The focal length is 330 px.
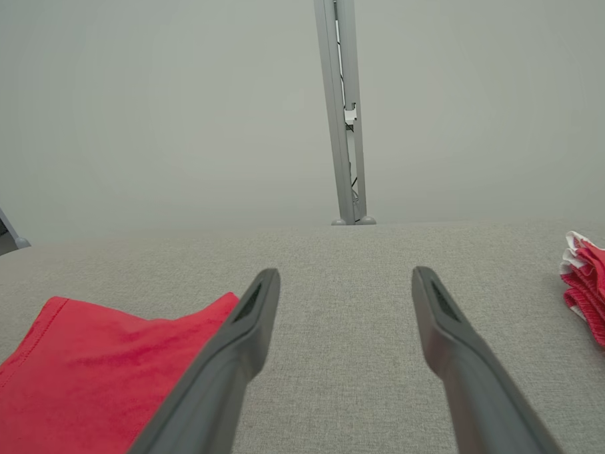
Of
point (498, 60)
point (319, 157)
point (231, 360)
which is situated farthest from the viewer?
point (319, 157)

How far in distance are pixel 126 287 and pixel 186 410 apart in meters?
0.417

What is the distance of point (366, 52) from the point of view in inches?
25.89

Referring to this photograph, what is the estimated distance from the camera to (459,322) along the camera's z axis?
8.0cm

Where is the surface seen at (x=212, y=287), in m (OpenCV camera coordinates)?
(-0.105, 0.071, 0.394)

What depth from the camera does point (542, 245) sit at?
1.240ft

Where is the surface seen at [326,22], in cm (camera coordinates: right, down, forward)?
(4.7, -39.5, 65.1)

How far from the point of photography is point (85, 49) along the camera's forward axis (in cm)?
77.4

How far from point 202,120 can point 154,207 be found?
0.927 feet

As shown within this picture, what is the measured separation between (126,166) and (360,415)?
86.5 cm

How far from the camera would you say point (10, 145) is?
926 mm

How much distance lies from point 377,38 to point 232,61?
0.299m

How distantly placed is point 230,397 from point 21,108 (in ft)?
3.576

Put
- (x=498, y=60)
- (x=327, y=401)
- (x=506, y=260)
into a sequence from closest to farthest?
(x=327, y=401) → (x=506, y=260) → (x=498, y=60)

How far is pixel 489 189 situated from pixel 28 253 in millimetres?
930

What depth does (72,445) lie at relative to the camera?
21.9 cm

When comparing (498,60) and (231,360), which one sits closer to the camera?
(231,360)

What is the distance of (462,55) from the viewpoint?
61.6 cm

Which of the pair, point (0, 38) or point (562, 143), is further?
point (0, 38)

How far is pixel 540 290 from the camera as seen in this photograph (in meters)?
0.303

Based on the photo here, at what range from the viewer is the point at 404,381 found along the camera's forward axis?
0.241 m

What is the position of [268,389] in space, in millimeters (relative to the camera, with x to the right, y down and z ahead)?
(-28, 129, 258)

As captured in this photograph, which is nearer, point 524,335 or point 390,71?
point 524,335
